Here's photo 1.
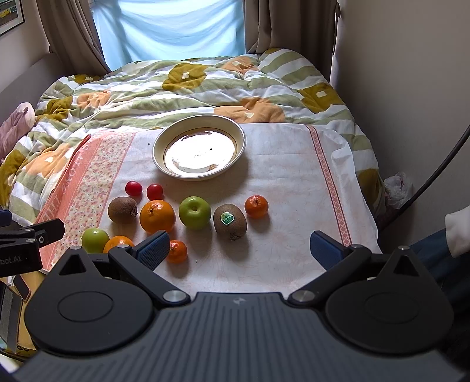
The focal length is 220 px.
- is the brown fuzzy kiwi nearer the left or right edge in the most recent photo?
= left
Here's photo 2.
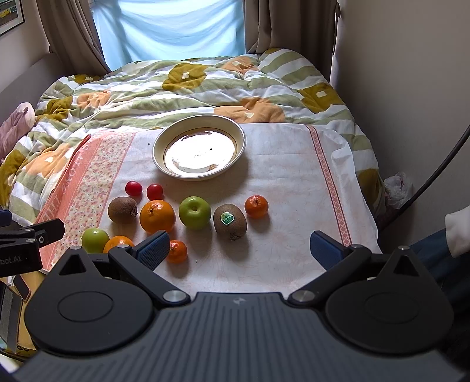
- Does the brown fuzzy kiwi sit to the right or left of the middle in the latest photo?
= left
